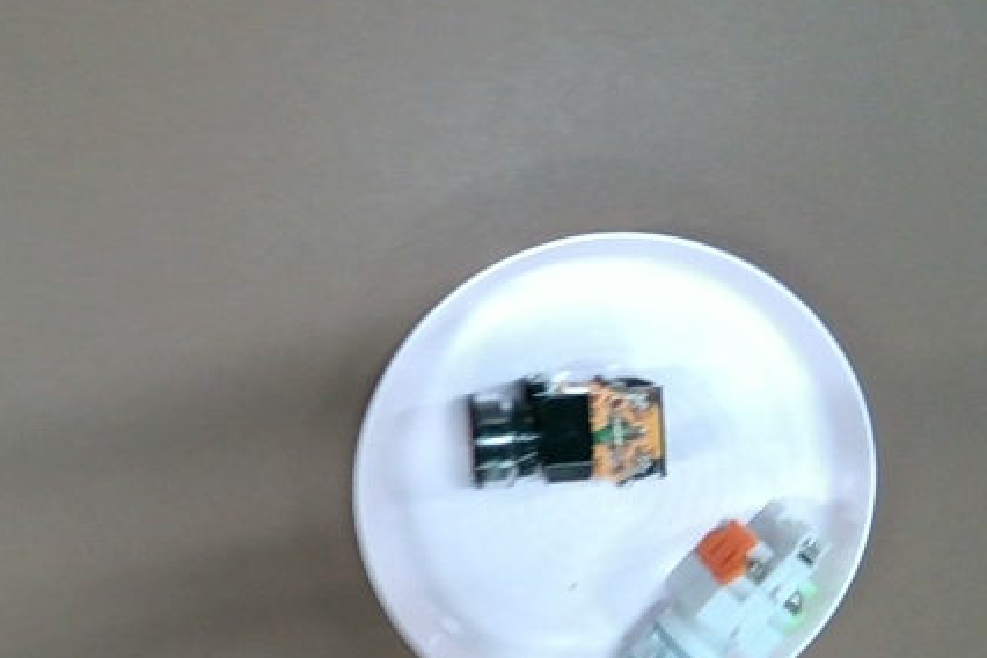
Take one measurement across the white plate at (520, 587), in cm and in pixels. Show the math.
Physical span ≈ 18.8 cm
Opposite edges: (355, 483), (874, 483)
Span in pixels = 874 − 355 = 519 px
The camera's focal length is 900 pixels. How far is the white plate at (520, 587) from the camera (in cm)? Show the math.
Depth = focal length × physical span / span in pixels = 900 × 18.8 / 519 = 32.6 cm
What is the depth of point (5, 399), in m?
0.343
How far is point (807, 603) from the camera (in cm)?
32.1
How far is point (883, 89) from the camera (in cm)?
31.1
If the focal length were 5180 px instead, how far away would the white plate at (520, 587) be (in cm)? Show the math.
Depth = focal length × physical span / span in pixels = 5180 × 18.8 / 519 = 187.6 cm
